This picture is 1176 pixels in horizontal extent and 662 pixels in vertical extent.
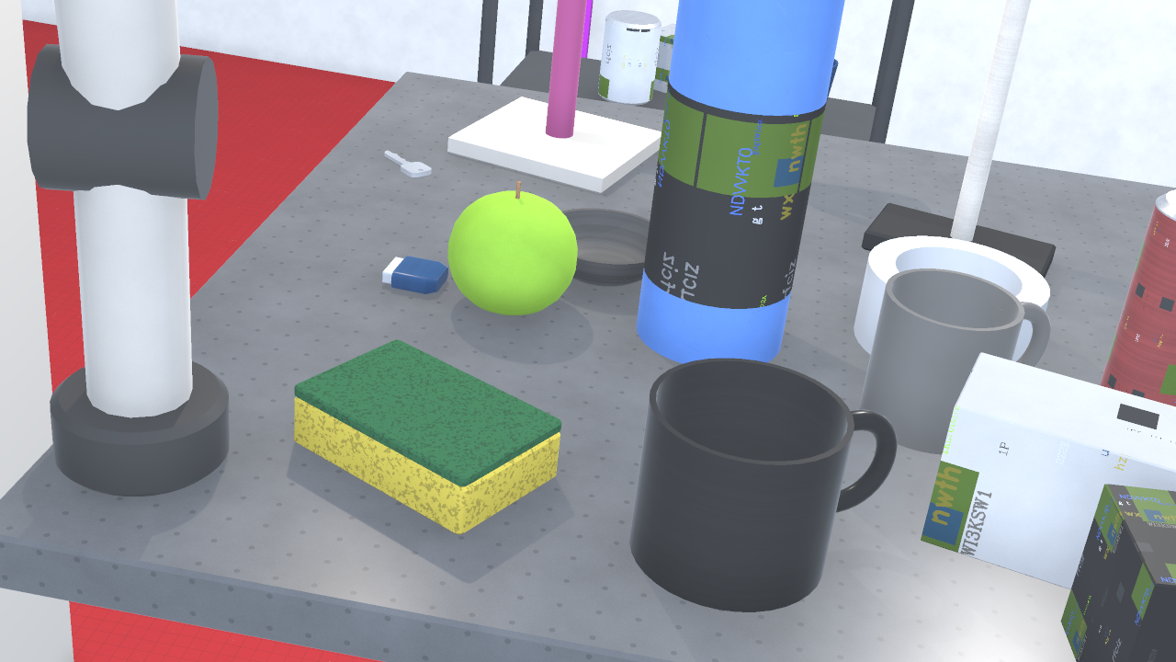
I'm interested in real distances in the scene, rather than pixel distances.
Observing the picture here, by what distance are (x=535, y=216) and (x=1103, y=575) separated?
0.375m

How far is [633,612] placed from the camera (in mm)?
635

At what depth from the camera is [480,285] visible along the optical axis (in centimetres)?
83.9

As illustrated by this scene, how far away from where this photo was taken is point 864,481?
0.693 metres

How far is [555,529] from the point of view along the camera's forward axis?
684 mm

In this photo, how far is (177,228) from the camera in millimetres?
642

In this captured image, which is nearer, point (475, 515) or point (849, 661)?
point (849, 661)

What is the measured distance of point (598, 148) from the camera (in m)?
1.098

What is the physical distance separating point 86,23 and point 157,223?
0.094m

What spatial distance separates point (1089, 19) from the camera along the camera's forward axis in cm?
316.1

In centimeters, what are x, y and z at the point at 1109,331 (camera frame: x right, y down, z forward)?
(33.7, 0.0, 93.9)

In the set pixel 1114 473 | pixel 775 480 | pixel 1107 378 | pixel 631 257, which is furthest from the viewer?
pixel 631 257

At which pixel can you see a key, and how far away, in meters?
(409, 166), 1.057 meters

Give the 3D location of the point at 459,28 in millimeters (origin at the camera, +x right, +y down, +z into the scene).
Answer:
(-306, -723, 3469)

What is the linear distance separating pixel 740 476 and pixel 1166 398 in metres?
0.318

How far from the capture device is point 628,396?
2.630 feet

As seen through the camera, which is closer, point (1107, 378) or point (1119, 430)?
point (1119, 430)

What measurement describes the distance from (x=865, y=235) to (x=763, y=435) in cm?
34.8
